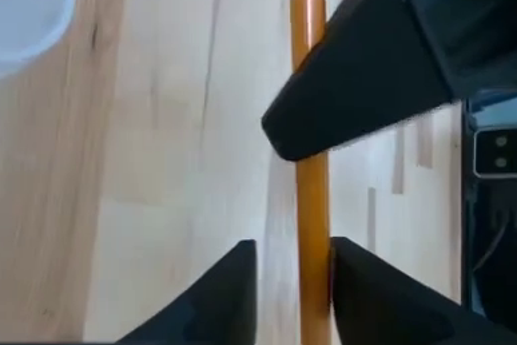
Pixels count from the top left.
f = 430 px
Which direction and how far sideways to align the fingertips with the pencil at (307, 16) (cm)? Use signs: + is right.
0.2
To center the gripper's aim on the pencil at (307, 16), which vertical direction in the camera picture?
up
